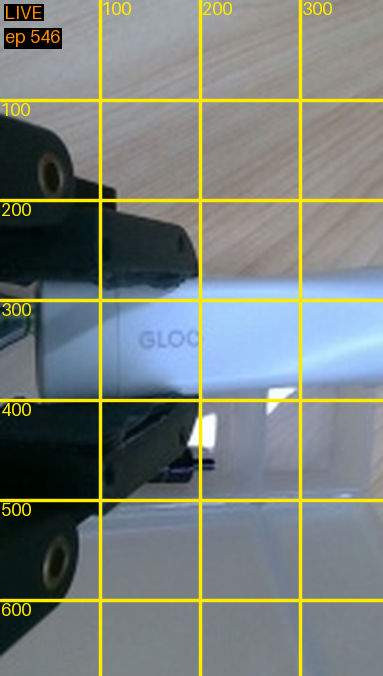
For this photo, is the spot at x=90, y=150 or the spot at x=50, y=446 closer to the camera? The spot at x=50, y=446
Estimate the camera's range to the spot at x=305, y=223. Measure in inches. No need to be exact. About 8 inches
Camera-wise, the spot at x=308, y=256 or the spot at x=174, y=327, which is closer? The spot at x=174, y=327
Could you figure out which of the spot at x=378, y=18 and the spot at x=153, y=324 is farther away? The spot at x=378, y=18
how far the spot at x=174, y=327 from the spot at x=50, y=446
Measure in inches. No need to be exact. About 1 inch
